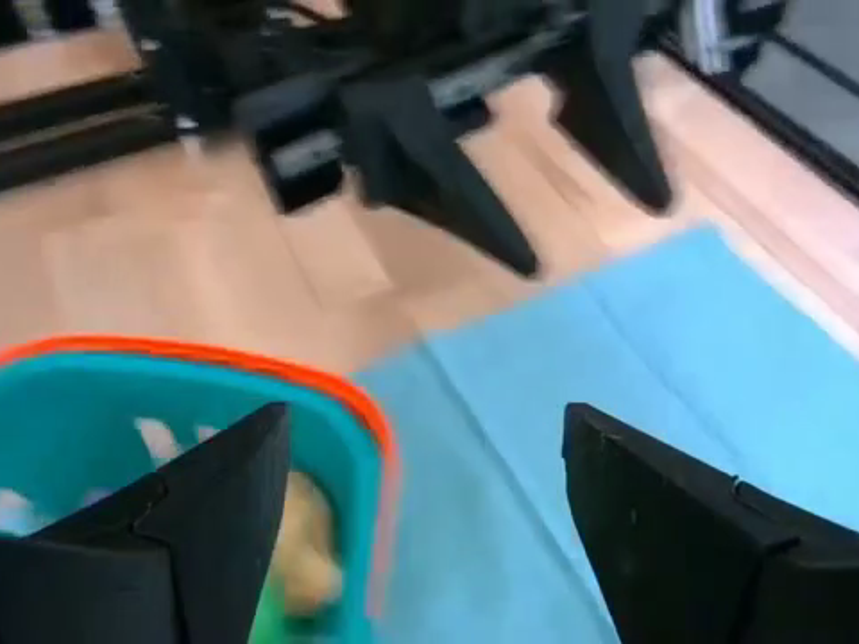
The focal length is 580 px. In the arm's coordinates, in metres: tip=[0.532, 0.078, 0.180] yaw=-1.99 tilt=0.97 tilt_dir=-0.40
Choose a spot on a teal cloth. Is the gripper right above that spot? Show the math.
Teal cloth: at (666, 340)
Spot straight below the gripper: (414, 605)
Error right in the image ≈ 0.153 m
Error up in the image ≈ 0.140 m
Image right, in the arm's axes = (cos(yaw), sin(yaw)) = (cos(-1.99), sin(-1.99)) = (-0.407, -0.913)
Image up, in the arm's axes = (-sin(yaw), cos(yaw)) = (0.913, -0.407)
Move = error right × image right + error up × image up = 0.153 × (-0.407, -0.913) + 0.140 × (0.913, -0.407) = (0.066, -0.197) m
Target = tip + move = (0.532, 0.078) + (0.066, -0.197) = (0.598, -0.119) m
Distance to move = √(0.066² + (-0.197)²) = 0.208 m
Lined up (within 0.02 m)? 0.208 ≥ 0.02, so no
